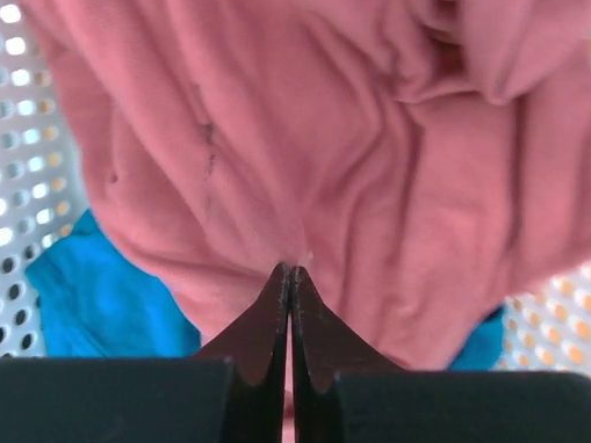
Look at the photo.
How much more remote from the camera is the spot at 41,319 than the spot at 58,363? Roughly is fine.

0.15 m

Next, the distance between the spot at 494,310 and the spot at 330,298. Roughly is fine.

0.08 m

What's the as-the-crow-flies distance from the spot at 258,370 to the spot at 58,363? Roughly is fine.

0.04 m

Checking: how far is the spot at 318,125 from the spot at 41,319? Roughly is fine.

0.14 m

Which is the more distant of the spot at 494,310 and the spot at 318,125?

the spot at 494,310

